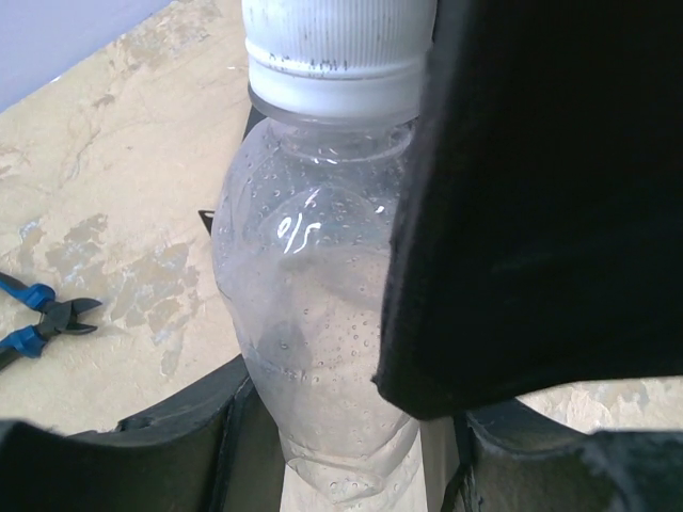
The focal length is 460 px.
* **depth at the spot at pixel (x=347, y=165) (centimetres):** 7.5
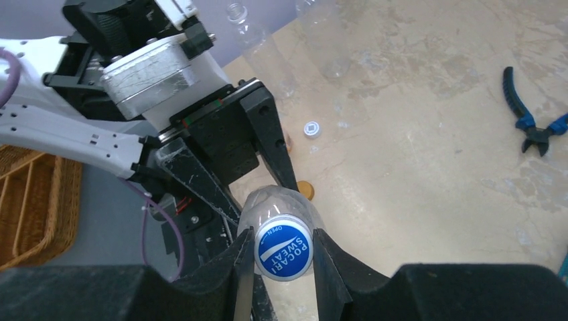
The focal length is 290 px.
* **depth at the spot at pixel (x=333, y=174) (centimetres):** 50.6
